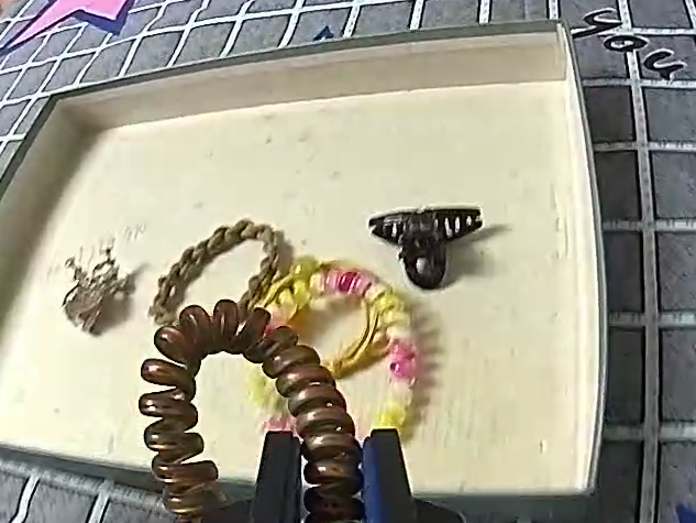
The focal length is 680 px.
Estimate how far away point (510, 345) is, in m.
0.234
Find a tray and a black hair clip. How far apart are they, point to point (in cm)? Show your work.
Tray: pixel (309, 140), depth ≈ 32.5 cm
Black hair clip: pixel (419, 230), depth ≈ 25.3 cm
Gap in the image plane ≈ 6.6 cm
Depth gap = 32.5 - 25.3 = 7.2 cm
Total distance = √(gap in the image plane² + depth gap²) = √(6.6² + 7.2²) = 9.8 cm
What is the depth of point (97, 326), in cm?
29.8
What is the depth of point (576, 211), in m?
0.254
